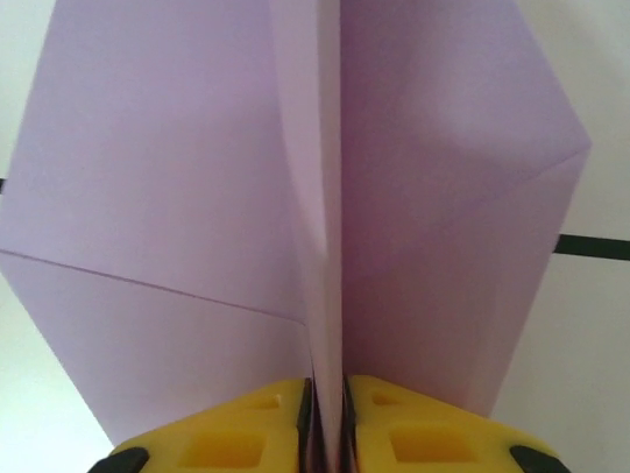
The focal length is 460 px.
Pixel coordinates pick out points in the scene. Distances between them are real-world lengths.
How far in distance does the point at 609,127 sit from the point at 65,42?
12.4 centimetres

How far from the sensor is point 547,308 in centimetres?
9.3

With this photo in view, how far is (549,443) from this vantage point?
94mm

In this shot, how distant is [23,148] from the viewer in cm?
11.5

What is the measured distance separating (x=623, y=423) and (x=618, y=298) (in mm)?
25

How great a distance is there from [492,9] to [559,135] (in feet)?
0.095

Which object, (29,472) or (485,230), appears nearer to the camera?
(485,230)

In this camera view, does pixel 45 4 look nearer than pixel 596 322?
No

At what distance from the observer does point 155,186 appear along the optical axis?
10.9 cm

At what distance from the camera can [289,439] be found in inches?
2.65

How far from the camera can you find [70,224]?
113 mm

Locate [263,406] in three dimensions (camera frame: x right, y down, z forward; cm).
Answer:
(-0.9, 2.8, 7.7)

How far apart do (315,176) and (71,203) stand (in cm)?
6.2

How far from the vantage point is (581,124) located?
9.1 cm

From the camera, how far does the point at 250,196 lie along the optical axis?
10.4 centimetres

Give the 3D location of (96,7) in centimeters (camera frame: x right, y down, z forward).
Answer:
(-5.3, -5.5, 11.0)

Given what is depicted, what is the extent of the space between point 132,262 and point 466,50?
0.292ft

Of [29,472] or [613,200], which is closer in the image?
[613,200]

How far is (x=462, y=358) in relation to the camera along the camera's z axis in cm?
9.6

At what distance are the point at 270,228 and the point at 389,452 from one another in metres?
0.055

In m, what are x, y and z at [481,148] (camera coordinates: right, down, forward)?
(0.034, -0.018, 0.093)
